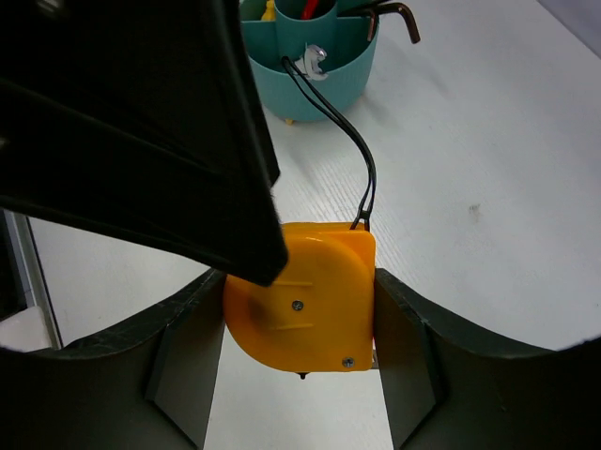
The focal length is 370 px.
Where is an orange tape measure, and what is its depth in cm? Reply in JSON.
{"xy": [305, 295], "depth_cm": 12.8}
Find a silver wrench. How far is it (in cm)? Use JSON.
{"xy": [315, 58], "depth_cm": 31.5}
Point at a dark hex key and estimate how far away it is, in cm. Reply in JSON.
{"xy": [408, 21], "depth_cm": 34.9}
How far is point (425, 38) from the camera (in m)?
0.47
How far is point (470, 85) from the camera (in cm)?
44.5
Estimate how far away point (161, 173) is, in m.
0.08
